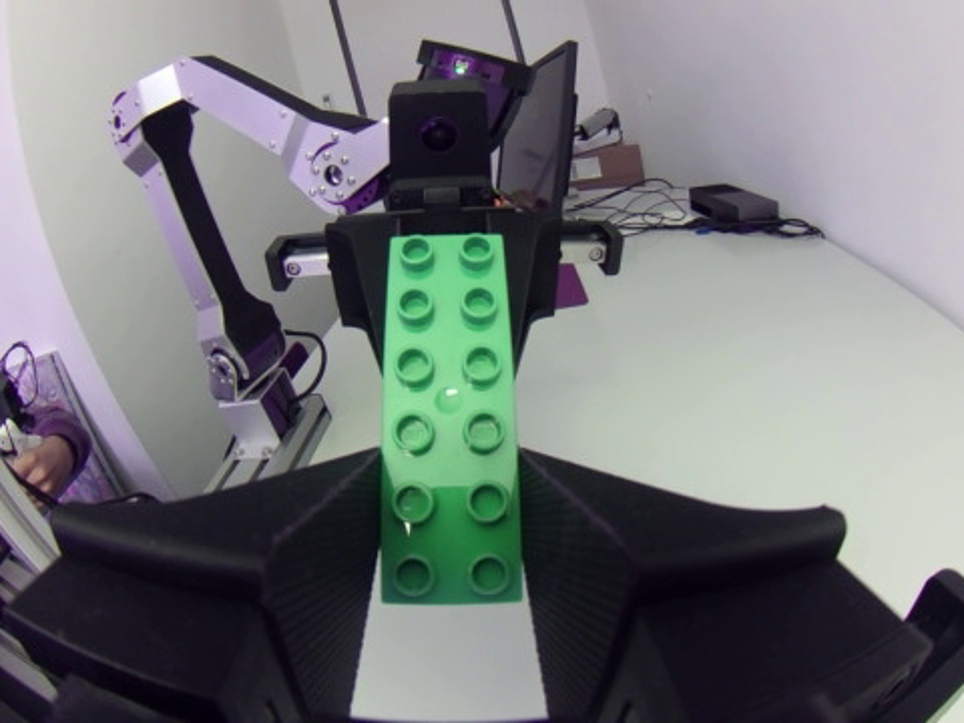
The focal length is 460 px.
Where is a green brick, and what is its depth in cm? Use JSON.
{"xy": [448, 444], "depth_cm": 10.3}
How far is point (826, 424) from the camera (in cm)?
31.7
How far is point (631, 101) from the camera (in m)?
1.838
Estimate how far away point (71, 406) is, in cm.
105.4
